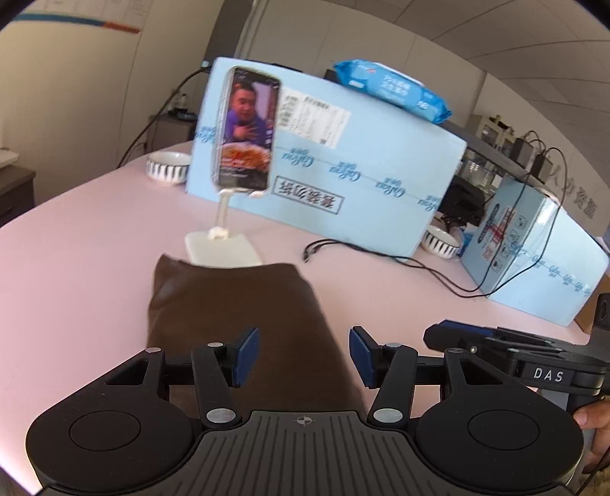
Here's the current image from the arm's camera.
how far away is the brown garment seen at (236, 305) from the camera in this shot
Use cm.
Estimated at 24.3 cm.
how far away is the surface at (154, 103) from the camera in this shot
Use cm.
Estimated at 185.5 cm.
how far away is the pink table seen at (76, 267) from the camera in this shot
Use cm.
Estimated at 26.6 cm.
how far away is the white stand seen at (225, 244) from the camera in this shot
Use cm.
Estimated at 40.7 cm.
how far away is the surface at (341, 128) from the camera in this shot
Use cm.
Estimated at 44.7 cm.
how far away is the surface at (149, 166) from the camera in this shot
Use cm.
Estimated at 50.4 cm.
